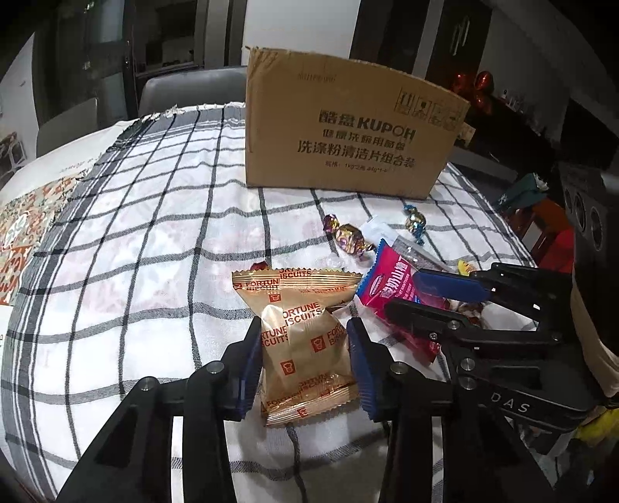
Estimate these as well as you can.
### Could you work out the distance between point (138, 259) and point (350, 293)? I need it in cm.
17.7

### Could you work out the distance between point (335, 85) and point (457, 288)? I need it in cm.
18.8

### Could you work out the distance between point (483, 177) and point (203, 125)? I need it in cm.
321.4

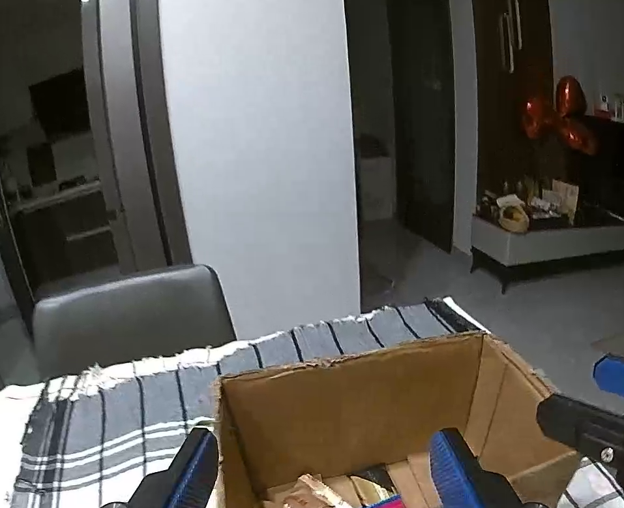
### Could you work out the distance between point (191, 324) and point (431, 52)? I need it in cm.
272.7

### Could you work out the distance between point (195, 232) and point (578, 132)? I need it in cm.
229.8

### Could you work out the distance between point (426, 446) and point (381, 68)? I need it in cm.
353.6

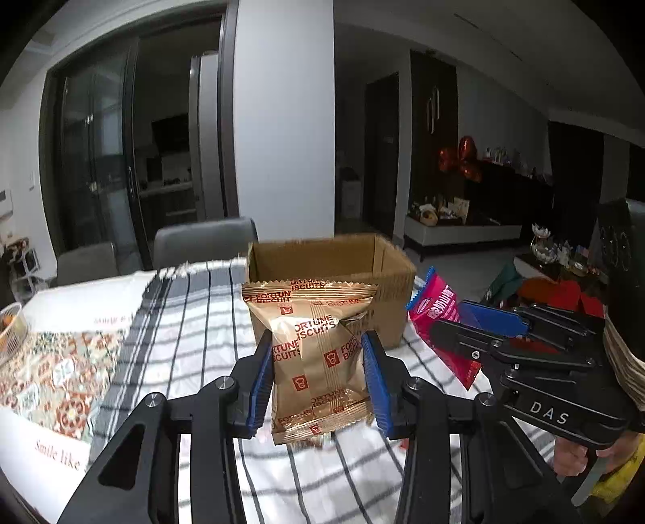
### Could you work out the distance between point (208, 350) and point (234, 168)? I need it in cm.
117.9

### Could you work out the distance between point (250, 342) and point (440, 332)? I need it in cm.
34.8

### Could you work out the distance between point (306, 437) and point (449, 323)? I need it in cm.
10.2

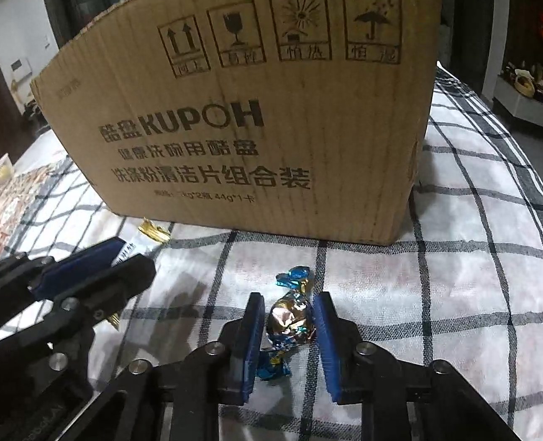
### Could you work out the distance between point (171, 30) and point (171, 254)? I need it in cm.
14.1

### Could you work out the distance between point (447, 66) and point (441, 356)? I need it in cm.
351.4

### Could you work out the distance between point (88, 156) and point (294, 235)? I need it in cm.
15.3

